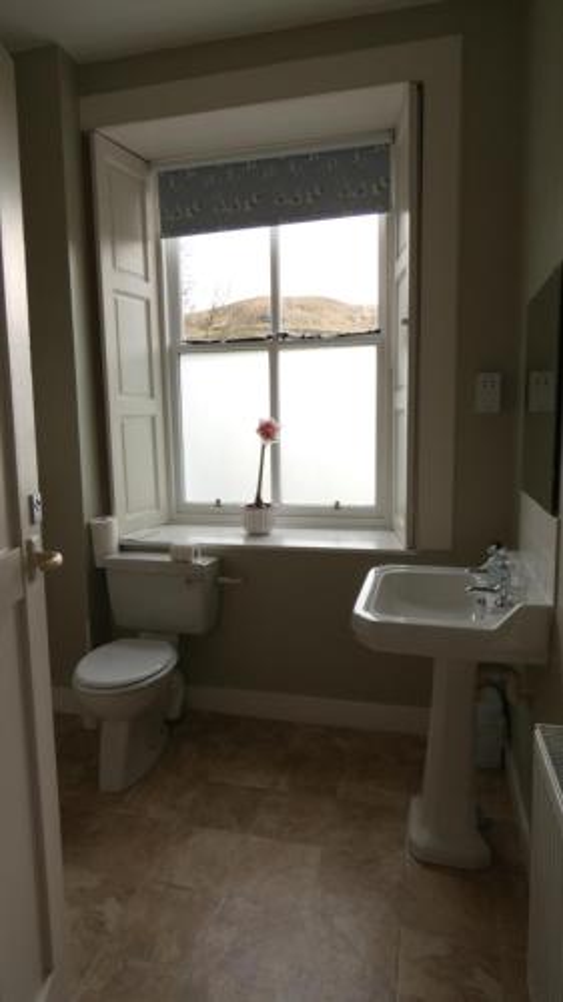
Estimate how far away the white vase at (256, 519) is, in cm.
266.0
